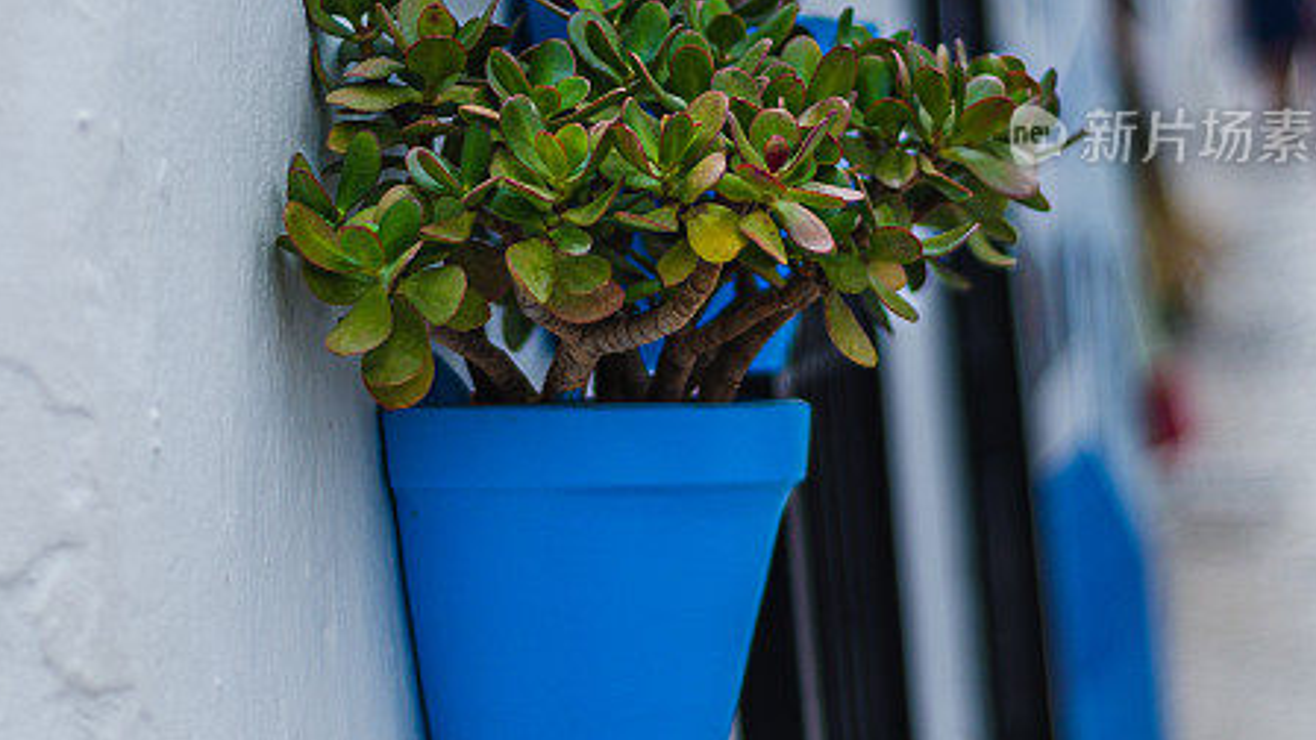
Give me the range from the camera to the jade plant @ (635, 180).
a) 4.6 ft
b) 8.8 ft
a)
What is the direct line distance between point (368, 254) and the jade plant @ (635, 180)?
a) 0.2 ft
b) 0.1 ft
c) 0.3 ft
c)
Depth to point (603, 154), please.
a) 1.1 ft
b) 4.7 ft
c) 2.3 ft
b)
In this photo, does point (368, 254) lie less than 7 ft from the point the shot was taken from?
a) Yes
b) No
a)
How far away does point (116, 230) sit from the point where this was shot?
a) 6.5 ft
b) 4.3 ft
b)
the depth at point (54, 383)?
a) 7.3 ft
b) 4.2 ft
b)
